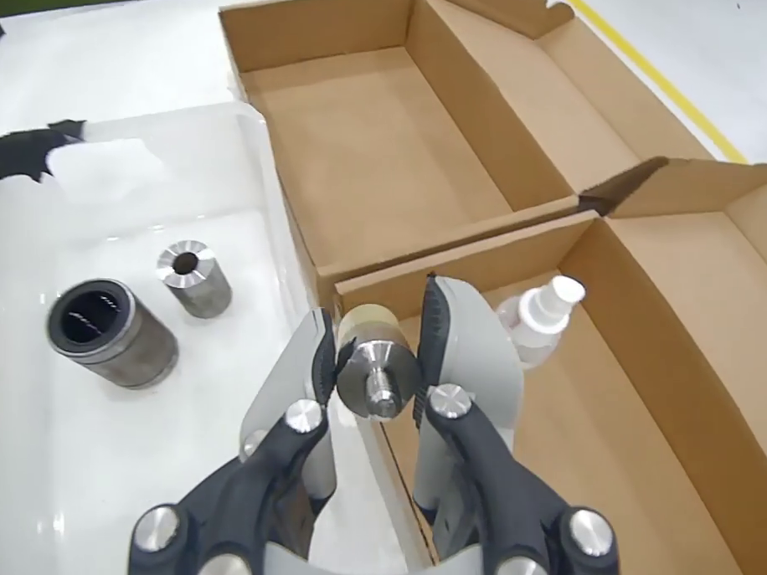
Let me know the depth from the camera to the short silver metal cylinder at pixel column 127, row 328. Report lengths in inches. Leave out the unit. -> 8.9
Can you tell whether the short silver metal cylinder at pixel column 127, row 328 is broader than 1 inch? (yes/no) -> yes
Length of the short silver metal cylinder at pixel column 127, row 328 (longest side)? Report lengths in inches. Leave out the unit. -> 3.1
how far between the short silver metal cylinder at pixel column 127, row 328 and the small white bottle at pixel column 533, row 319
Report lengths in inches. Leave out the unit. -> 8.8
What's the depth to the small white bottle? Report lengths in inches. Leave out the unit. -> 7.8
